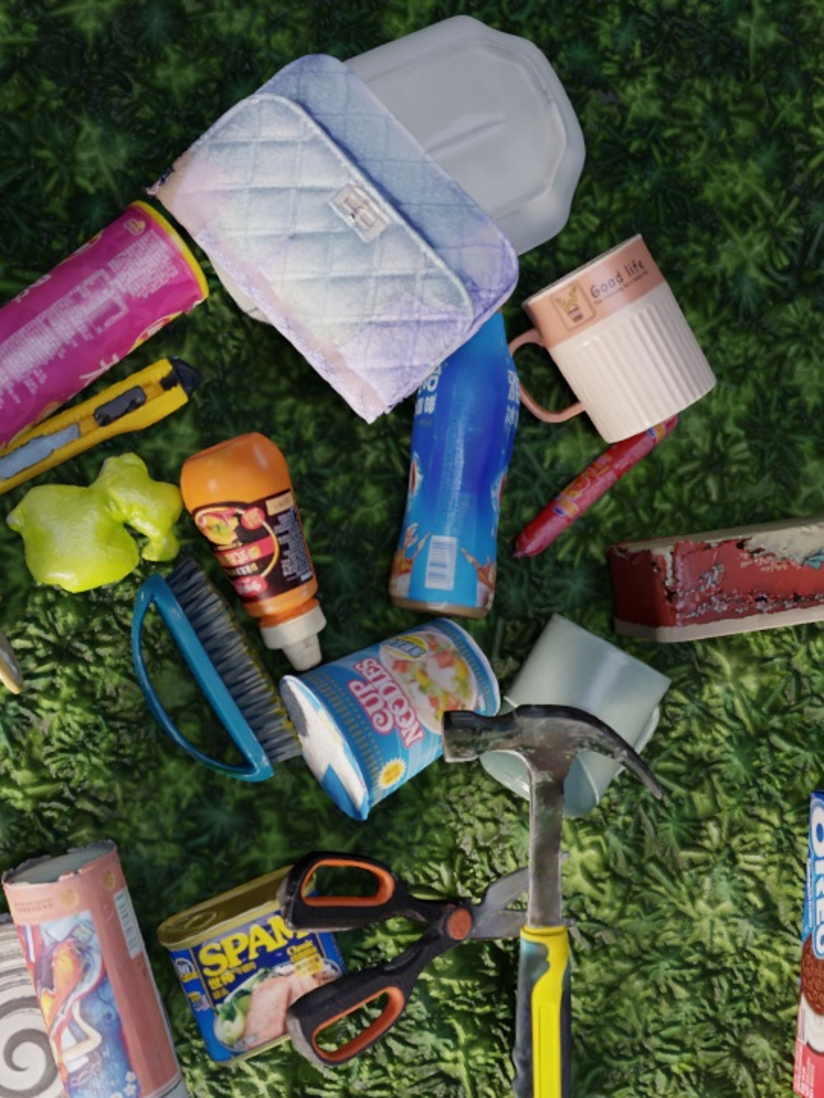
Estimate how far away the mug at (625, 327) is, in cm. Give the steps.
Edges: (522, 399), (682, 311)
Real span parallel to the image plane ≈ 11.7 cm
Span in pixels = √((682 − 522)² + (399 − 311)²) = 183 px
Focal length ≈ 1400 px
Distance = focal length × real span ÷ span in pixels = 1400 × 11.7 ÷ 183 = 89.5 cm
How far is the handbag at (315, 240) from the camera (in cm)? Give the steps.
Edges: (221, 116), (451, 354)
Real span parallel to the image plane ≈ 19.4 cm
Span in pixels = √((451 − 221)² + (354 − 116)²) = 331 px
Distance = focal length × real span ÷ span in pixels = 1400 × 19.4 ÷ 331 = 82.1 cm
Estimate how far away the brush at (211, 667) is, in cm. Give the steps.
Edges: (148, 577), (265, 780)
Real span parallel to the image plane ≈ 14.3 cm
Span in pixels = √((265 − 148)² + (780 − 577)²) = 234 px
Distance = focal length × real span ÷ span in pixels = 1400 × 14.3 ÷ 234 = 85.6 cm
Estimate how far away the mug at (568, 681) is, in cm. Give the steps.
Edges: (608, 642), (520, 797)
Real span parallel to the image plane ≈ 11.2 cm
Span in pixels = √((608 − 520)² + (797 − 642)²) = 178 px
Distance = focal length × real span ÷ span in pixels = 1400 × 11.2 ÷ 178 = 88.1 cm
